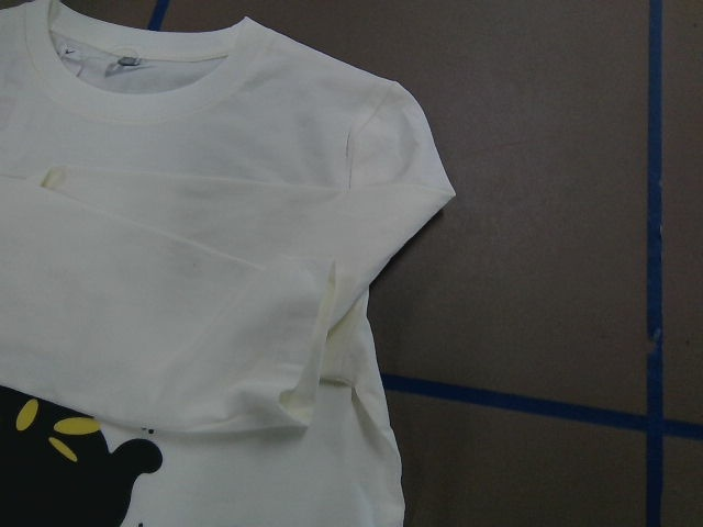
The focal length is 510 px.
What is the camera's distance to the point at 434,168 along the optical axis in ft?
1.17

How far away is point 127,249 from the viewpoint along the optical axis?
351 millimetres

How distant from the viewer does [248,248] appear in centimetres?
35.1

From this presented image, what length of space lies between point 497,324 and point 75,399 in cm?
27.4

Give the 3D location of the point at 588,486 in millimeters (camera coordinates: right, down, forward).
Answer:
(141, 135, 304)

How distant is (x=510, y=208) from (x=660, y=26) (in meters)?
0.21

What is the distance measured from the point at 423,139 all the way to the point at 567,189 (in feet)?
0.36

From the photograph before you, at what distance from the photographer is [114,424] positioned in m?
0.32

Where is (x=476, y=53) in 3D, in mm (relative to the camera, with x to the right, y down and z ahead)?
(98, -165, 402)

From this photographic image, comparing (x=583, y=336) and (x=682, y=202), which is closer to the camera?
(x=583, y=336)

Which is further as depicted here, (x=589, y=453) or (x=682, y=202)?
(x=682, y=202)

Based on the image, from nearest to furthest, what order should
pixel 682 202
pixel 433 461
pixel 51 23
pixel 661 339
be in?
pixel 433 461
pixel 661 339
pixel 682 202
pixel 51 23

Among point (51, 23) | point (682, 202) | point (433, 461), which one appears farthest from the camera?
point (51, 23)

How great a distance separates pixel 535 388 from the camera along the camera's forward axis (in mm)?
323

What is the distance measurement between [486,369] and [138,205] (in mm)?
264

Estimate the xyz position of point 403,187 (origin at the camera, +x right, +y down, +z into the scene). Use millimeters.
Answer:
(35, -52, 350)

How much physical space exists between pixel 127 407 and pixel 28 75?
10.86 inches

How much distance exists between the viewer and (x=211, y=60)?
400 mm

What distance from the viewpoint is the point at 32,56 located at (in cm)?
40.2

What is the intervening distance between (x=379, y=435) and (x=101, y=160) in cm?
27.7

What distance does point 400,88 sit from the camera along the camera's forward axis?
38.1 centimetres

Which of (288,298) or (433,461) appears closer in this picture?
(433,461)

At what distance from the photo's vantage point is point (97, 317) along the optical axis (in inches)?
13.18
